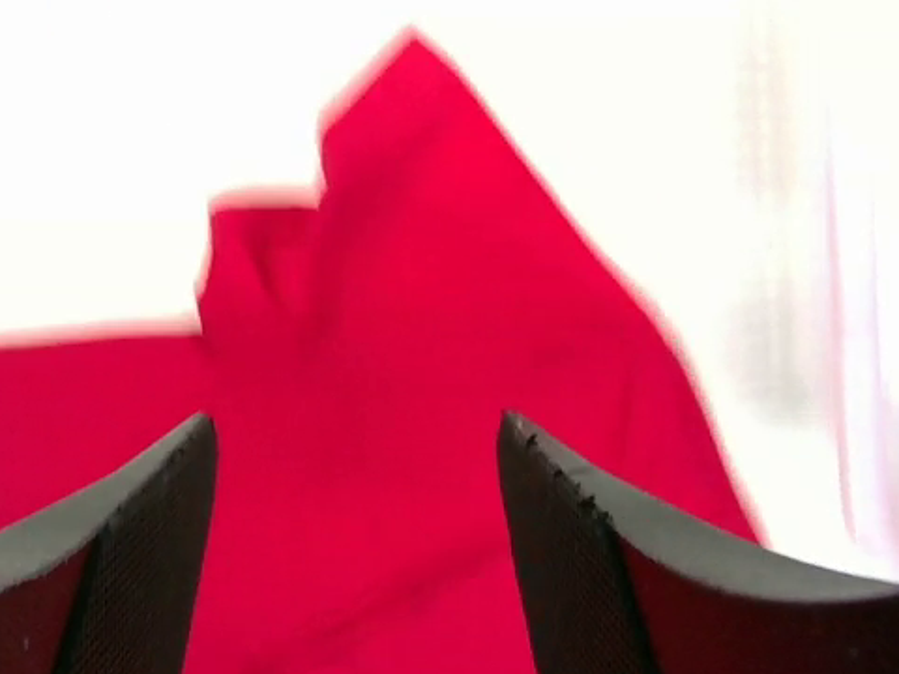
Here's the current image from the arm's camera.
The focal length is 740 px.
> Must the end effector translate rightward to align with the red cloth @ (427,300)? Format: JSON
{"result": true}
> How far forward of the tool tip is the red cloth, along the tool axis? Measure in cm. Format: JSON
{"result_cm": 14.1}
